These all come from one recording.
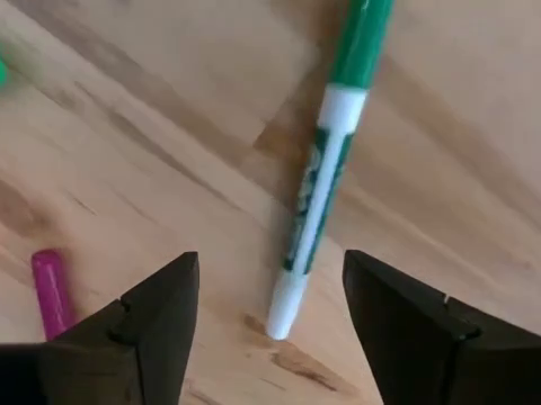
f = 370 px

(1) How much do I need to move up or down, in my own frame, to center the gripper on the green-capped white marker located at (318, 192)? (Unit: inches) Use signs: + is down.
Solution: -0.8
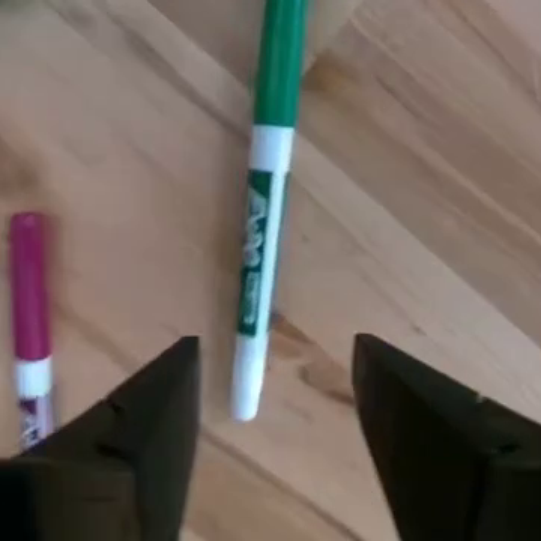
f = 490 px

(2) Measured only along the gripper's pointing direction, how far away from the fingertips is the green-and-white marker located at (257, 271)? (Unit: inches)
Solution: 1.4
